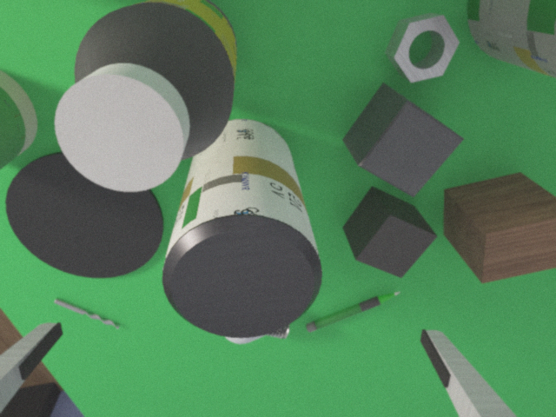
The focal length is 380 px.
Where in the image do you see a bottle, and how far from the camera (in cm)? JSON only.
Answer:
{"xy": [137, 105], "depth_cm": 9.0}

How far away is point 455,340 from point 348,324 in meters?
0.114

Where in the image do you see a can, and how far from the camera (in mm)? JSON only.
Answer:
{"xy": [242, 238], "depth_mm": 142}

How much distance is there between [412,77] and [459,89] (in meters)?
0.045

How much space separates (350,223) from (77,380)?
11.65 inches

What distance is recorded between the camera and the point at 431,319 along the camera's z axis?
1.165 feet

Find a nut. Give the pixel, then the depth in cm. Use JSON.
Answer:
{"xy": [437, 50], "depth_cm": 22.2}

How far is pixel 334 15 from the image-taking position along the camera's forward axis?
217mm

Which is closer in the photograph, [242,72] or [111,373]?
[242,72]

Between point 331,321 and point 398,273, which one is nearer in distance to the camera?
point 398,273

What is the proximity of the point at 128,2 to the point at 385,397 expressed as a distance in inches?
16.79

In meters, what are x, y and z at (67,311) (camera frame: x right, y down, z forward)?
(-0.173, 0.085, 0.315)

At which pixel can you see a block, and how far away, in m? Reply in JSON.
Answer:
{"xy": [501, 226], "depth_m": 0.236}

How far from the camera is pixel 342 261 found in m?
0.311

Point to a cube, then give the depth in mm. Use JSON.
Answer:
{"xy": [400, 141], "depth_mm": 212}

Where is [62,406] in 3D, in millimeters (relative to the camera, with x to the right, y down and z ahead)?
(-843, 772, 1492)

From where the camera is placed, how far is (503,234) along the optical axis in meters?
0.235

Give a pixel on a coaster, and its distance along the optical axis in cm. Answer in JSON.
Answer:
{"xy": [82, 220], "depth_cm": 26.7}

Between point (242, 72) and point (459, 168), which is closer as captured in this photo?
point (242, 72)

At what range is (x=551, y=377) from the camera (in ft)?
1.376

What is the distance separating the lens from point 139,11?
11.6 centimetres

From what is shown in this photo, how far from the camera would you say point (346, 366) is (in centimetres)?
38.1

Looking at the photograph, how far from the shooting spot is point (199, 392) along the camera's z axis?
15.10 inches
